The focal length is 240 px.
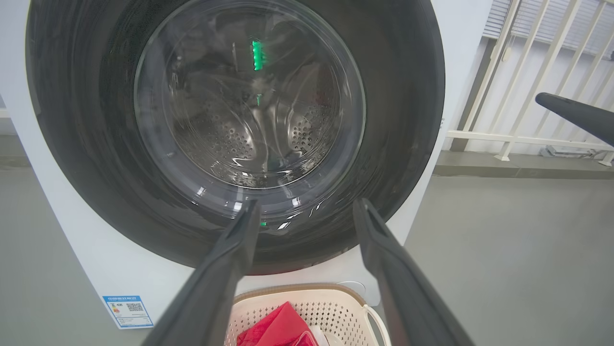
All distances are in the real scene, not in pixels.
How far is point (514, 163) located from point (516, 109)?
30.7cm

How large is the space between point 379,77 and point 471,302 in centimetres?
75.6

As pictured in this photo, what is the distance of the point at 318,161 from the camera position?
1.243 feet

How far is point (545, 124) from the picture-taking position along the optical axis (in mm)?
1307

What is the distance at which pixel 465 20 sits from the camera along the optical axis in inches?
9.87

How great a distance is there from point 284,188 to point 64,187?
12.52 inches

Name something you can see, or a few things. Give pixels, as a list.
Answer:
- glass [249,95]

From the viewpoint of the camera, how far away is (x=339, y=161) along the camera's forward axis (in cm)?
37.1

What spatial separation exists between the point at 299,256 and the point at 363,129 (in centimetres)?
22.7

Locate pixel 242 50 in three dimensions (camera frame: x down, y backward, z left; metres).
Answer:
(-0.164, -0.283, 0.080)

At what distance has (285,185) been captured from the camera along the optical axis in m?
0.40

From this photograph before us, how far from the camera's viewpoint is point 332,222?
0.39 metres

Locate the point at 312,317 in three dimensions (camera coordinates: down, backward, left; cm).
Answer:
(28.3, -49.0, -1.1)

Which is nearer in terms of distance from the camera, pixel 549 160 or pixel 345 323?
pixel 345 323

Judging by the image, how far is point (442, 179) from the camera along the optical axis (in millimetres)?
1394

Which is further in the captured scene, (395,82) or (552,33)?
(552,33)

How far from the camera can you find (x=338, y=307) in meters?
0.48
